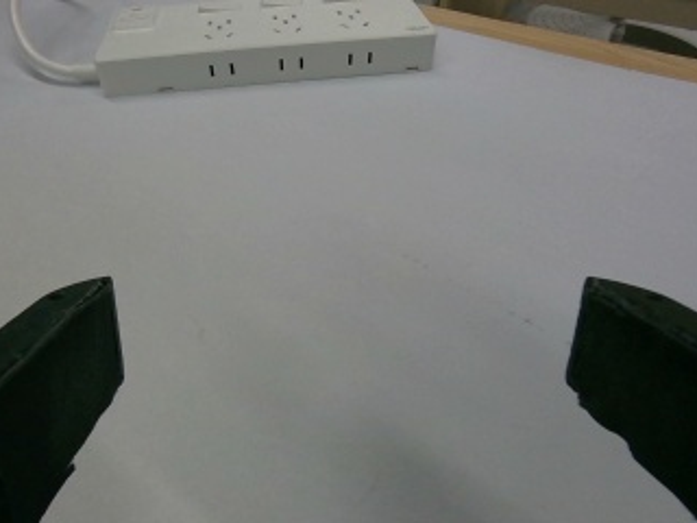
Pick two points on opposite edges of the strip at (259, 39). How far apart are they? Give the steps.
Physical size ~ 20.9 cm
Endpoints: (97, 54), (429, 25)
Apparent size = sqrt((429 - 97)**2 + (54 - 25)**2) = 333 px
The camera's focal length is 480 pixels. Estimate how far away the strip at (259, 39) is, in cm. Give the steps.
Depth = focal length * physical size / apparent size = 480 * 20.9 / 333 = 30.1 cm
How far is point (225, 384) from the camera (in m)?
0.158
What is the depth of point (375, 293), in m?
0.183
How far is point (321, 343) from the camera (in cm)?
16.8
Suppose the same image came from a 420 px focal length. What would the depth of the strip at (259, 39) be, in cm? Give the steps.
Depth = focal length * physical size / apparent size = 420 * 20.9 / 333 = 26.4 cm
